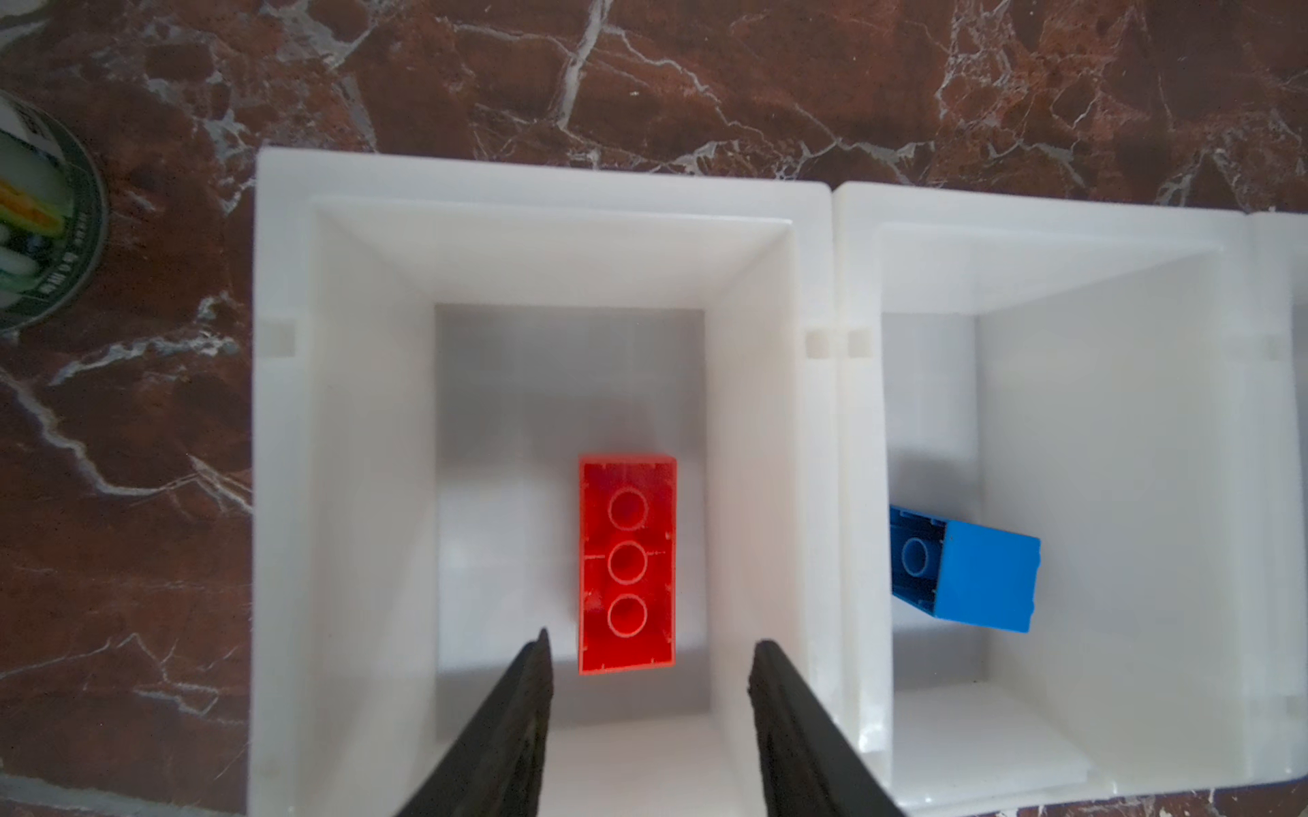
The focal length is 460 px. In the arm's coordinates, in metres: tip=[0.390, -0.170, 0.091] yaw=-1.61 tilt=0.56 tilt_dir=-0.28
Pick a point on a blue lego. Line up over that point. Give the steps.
Blue lego: at (964, 568)
Going straight down, the gripper lands at: (622, 589)
Error right in the picture ≈ 0.117 m
Error up in the picture ≈ 0.003 m
Picture right, in the arm's axes = (cos(yaw), sin(yaw)) = (cos(-1.61), sin(-1.61)) = (-0.039, -0.999)
Picture up, in the arm's axes = (-sin(yaw), cos(yaw)) = (0.999, -0.039)
Move = error right * picture right + error up * picture up = 0.117 * (-0.039, -0.999) + 0.003 * (0.999, -0.039) = (-0.002, -0.117) m
New position = tip + move = (0.390, -0.170) + (-0.002, -0.117) = (0.388, -0.287) m
Length of the move = sqrt((-0.002)^2 + (-0.117)^2) = 0.117 m
Lined up before moving (within 0.02 m)? 0.117 >= 0.02, so no
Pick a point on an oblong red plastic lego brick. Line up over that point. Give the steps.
Oblong red plastic lego brick: at (629, 483)
Going straight down, the gripper lands at: (622, 589)
Error right in the picture ≈ 0.002 m
Error up in the picture ≈ 0.031 m
Picture right, in the arm's axes = (cos(yaw), sin(yaw)) = (cos(-1.61), sin(-1.61)) = (-0.039, -0.999)
Picture up, in the arm's axes = (-sin(yaw), cos(yaw)) = (0.999, -0.039)
Move = error right * picture right + error up * picture up = 0.002 * (-0.039, -0.999) + 0.031 * (0.999, -0.039) = (0.031, -0.003) m
New position = tip + move = (0.390, -0.170) + (0.031, -0.003) = (0.421, -0.173) m
Length of the move = sqrt(0.031^2 + (-0.003)^2) = 0.031 m
Lined up before moving (within 0.02 m)? 0.031 >= 0.02, so no
